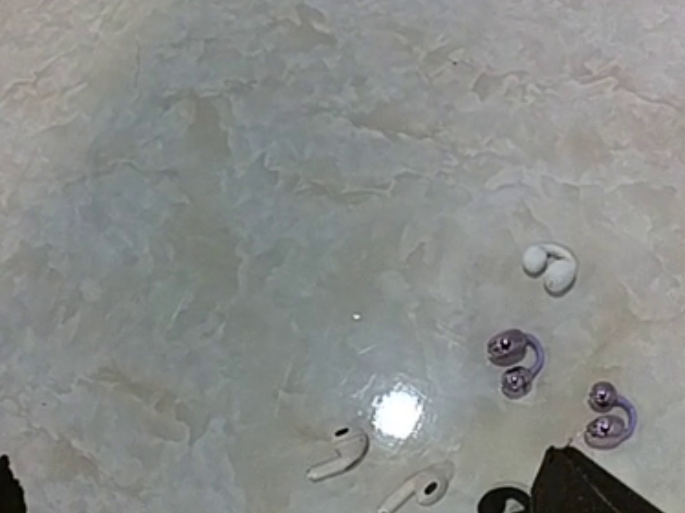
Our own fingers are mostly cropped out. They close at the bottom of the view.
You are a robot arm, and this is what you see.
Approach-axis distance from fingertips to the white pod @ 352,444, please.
The forward distance from the fingertips along the gripper's axis to the white pod @ 352,444 is 0.129 meters.
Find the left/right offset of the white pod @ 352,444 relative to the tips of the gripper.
Taken left-right from the claw, the white pod @ 352,444 is located 0.036 meters right.
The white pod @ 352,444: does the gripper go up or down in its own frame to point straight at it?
In the tool frame, the vertical direction toward the white pod @ 352,444 is down.
